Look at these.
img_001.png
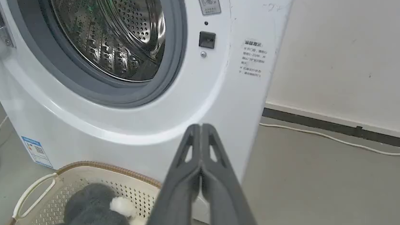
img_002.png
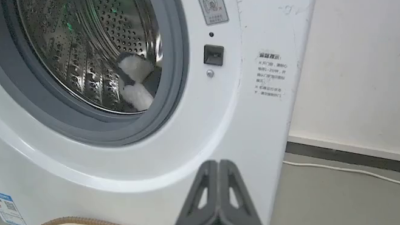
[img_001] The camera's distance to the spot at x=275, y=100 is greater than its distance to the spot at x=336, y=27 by 0.200 metres.
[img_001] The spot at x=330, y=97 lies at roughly 0.849 metres from the camera.
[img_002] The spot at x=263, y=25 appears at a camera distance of 0.298 metres.
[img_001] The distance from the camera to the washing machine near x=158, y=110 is 0.434 metres.
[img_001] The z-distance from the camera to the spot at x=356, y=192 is 0.705 metres.
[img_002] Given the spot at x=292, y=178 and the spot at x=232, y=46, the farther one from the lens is the spot at x=292, y=178.
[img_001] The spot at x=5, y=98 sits 0.541 metres from the camera.
